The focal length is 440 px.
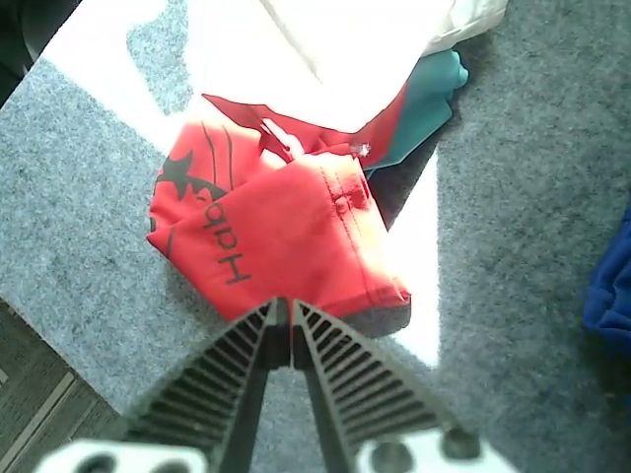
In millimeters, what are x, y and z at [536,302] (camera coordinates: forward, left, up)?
(276, -138, -40)

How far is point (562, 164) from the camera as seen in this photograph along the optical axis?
0.28 metres

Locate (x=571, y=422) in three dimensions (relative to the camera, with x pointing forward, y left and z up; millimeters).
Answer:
(265, -153, -110)

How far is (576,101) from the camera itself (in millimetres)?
286

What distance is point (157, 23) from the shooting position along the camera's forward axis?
34.5 centimetres

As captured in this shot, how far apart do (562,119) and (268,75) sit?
191 mm

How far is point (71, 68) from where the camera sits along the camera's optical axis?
35.3 centimetres

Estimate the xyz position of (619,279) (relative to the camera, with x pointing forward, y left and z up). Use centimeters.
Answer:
(25.3, -17.3, -2.4)

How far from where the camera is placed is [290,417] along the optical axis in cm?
29.3

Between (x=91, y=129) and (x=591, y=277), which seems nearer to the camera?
(x=591, y=277)

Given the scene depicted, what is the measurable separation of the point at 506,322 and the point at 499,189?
0.08 metres

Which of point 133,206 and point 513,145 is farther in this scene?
point 133,206

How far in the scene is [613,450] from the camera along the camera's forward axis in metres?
0.26

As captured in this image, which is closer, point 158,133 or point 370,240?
point 370,240

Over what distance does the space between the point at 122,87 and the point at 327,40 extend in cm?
19.3

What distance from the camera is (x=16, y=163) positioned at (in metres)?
0.35

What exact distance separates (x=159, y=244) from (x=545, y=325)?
0.791 feet

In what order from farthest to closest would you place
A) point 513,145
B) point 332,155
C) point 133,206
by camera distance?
point 133,206 → point 513,145 → point 332,155

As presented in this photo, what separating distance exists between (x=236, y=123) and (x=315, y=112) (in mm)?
51

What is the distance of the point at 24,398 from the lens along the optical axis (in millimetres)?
1090

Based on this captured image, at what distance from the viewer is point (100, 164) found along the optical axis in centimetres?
33.9

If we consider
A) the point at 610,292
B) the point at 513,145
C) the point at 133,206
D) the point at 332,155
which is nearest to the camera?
the point at 332,155

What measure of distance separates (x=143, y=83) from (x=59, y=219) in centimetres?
12.1
